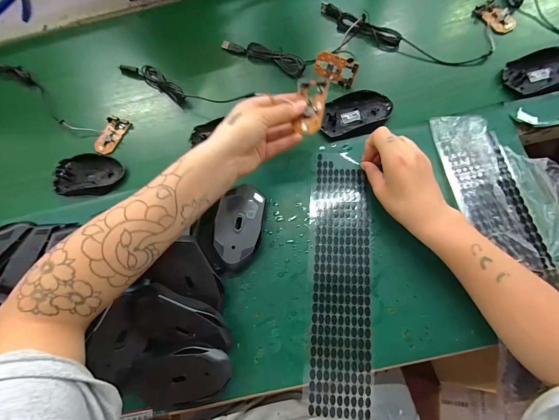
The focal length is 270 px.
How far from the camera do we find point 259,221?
13.96 inches

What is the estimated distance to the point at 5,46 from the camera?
0.557 m

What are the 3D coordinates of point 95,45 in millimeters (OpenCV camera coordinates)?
(-468, -418, 678)

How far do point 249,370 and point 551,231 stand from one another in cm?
41.2

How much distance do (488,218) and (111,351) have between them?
0.486 m

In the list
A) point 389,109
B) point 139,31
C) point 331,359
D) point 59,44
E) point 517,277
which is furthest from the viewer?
point 139,31

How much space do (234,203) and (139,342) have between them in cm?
20.5

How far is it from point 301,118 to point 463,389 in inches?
31.96

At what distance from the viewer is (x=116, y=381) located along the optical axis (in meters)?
0.303

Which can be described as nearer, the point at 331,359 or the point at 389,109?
the point at 331,359

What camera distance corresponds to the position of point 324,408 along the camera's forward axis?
0.307m

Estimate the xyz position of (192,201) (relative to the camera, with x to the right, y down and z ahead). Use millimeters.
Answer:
(-88, -9, 268)

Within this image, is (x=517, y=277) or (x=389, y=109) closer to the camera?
(x=517, y=277)

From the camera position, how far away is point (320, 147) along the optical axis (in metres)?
0.400

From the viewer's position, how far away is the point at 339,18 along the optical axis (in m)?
0.482

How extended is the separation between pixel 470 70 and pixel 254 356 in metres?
0.544

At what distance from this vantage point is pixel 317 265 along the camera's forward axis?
351 millimetres

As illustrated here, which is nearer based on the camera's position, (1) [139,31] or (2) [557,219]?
(2) [557,219]

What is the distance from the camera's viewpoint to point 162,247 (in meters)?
0.272

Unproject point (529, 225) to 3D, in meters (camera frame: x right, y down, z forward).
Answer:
(0.314, 0.019, 0.335)

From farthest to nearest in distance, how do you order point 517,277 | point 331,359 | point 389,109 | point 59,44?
point 59,44 → point 389,109 → point 331,359 → point 517,277

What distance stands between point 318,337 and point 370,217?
6.62 inches

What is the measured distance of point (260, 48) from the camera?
18.47 inches
